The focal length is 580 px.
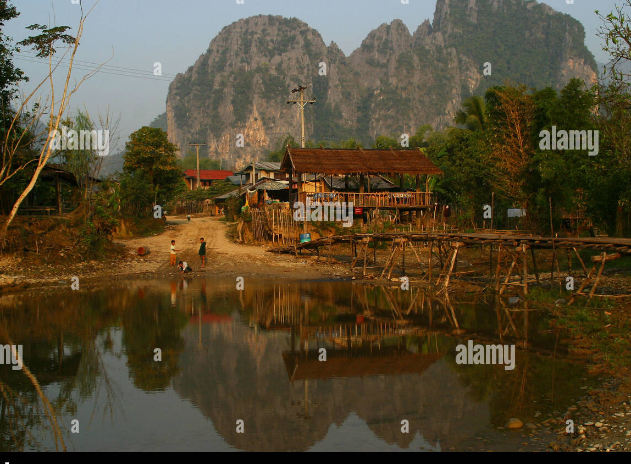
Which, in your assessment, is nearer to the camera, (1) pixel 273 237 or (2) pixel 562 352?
(2) pixel 562 352

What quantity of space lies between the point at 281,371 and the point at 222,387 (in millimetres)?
1395

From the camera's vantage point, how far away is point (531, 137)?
91.7ft

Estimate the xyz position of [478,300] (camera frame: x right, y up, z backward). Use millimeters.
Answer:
(5066, -2127, -17865)

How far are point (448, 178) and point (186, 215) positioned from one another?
2719 cm

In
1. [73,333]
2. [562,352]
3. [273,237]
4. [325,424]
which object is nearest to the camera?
[325,424]

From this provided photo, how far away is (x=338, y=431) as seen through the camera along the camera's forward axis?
8225mm

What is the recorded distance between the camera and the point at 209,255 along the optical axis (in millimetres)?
27810

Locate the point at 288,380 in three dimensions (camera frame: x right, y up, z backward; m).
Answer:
(-0.50, -2.74, -10.65)

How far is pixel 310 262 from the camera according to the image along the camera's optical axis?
87.9ft

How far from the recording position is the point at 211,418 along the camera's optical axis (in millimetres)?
8844

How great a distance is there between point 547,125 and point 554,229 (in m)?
4.89

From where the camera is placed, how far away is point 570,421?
782 cm

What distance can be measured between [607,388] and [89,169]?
25132 mm

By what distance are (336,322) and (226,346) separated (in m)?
3.45

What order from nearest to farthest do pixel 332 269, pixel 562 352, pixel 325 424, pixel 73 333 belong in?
pixel 325 424
pixel 562 352
pixel 73 333
pixel 332 269

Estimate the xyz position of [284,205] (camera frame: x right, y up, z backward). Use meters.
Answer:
(-1.79, 1.57, -34.05)

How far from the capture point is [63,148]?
29.1m

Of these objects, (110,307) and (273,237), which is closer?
(110,307)

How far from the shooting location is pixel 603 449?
691 centimetres

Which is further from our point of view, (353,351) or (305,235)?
(305,235)

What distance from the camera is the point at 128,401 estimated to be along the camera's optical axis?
32.0ft

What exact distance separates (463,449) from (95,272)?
19680 millimetres
